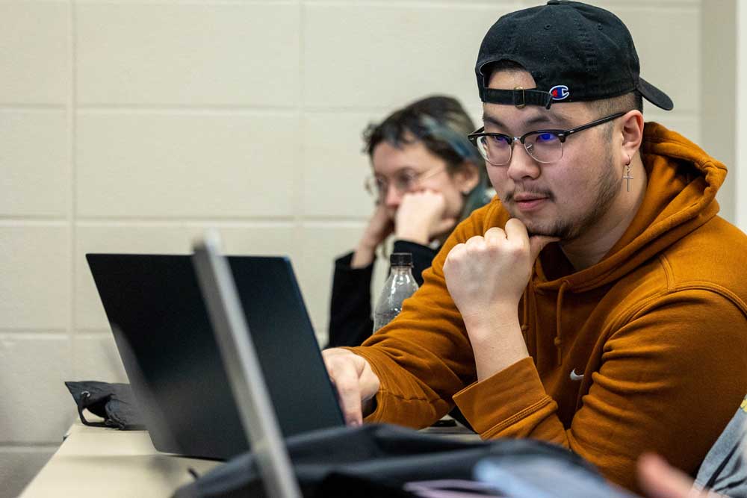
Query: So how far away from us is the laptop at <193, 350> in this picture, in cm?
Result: Maybe 154.5cm.
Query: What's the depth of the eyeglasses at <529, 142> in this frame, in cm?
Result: The camera is 176.9cm from the eyeglasses at <529, 142>.
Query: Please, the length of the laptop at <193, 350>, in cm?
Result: I'd say 34.1cm.
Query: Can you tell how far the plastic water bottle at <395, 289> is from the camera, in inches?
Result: The depth is 83.5in.
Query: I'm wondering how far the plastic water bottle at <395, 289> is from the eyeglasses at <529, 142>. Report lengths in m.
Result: About 0.437m, straight-line.
